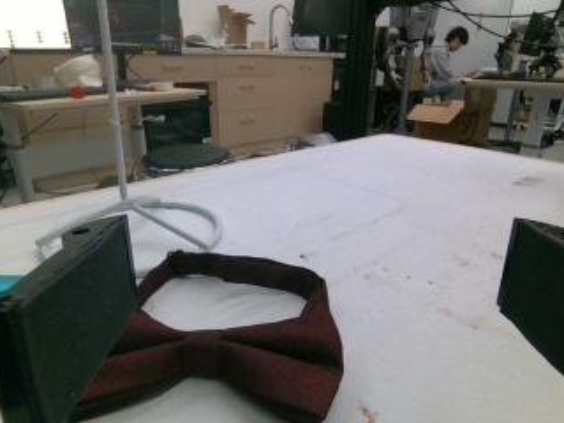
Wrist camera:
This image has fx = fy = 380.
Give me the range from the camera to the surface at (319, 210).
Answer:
37.0cm.
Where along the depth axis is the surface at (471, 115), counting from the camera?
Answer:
235.1cm.
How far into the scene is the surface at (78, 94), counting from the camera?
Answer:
134.6cm.
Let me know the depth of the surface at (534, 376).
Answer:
17.9cm.
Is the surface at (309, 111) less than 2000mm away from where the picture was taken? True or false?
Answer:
False.
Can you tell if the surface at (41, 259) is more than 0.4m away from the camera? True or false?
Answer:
False.
